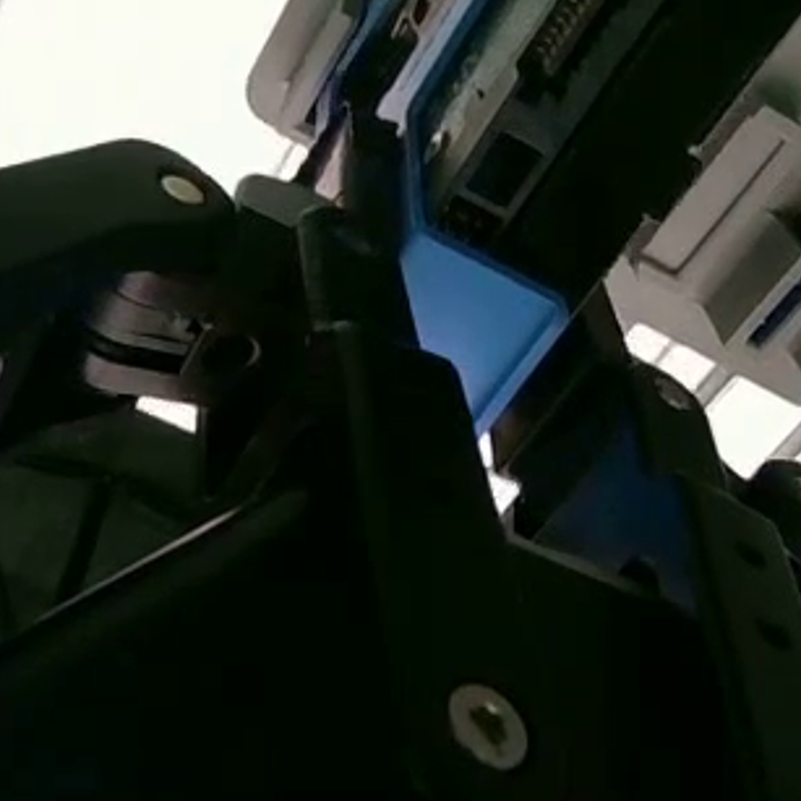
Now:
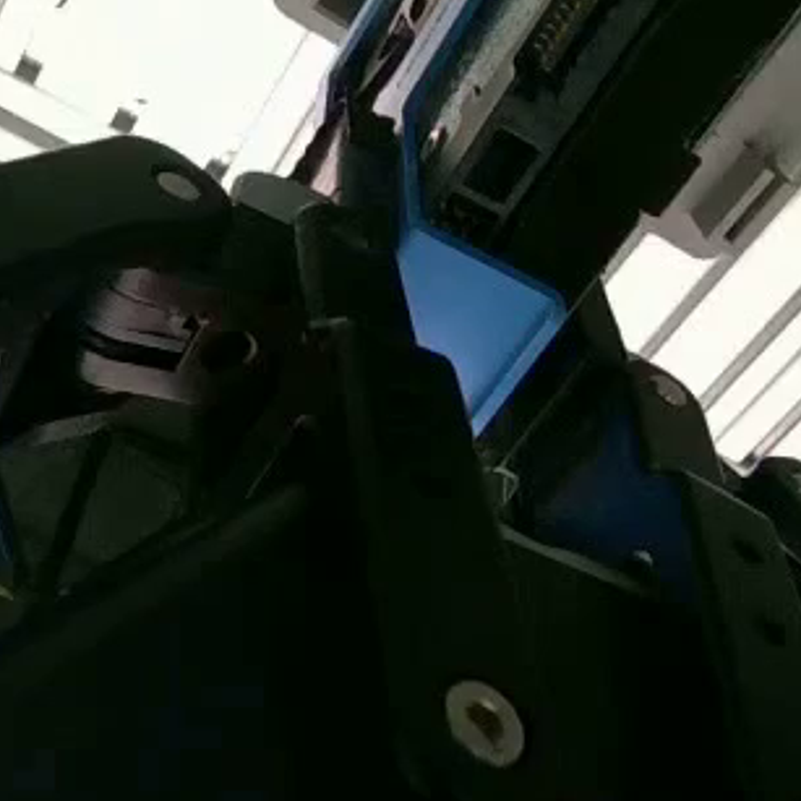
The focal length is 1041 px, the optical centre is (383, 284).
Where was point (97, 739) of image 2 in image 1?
on the gripper
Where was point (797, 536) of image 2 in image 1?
on the gripper
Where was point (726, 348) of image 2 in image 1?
out of view
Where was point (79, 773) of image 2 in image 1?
on the gripper
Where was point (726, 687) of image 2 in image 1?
on the gripper
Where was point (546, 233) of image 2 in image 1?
moved
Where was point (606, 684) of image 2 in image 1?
on the gripper
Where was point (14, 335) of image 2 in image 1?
on the gripper
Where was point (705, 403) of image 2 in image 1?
out of view
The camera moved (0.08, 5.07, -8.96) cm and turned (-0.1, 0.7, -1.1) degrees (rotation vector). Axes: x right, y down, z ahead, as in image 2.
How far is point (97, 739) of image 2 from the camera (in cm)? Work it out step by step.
Match in image 1: it moves with the camera, so can't triangulate
Estimated depth ≈ 6.0 cm
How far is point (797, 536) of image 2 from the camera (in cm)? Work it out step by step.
Match in image 1: it moves with the camera, so can't triangulate
Estimated depth ≈ 11.3 cm
